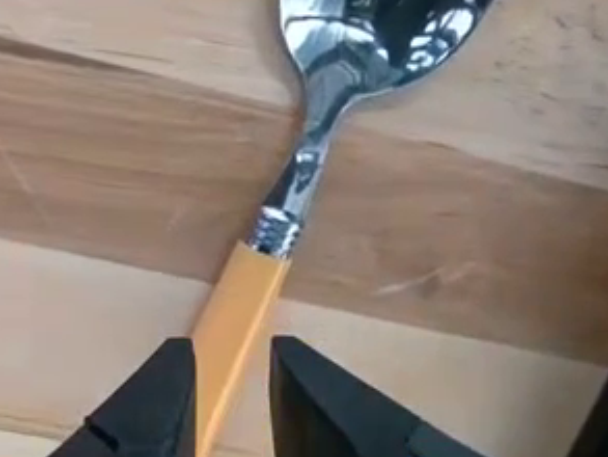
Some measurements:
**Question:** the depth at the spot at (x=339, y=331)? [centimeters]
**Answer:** Estimated at 17.7 cm.

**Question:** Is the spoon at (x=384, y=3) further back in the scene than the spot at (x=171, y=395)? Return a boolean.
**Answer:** True

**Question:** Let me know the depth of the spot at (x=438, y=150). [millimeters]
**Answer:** Maybe 166 mm.

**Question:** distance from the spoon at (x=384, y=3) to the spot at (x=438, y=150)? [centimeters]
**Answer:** About 3.8 cm apart.

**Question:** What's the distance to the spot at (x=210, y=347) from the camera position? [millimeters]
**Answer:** 164 mm from the camera.

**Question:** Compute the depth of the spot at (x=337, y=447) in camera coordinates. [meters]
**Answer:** Its depth is about 0.077 m.

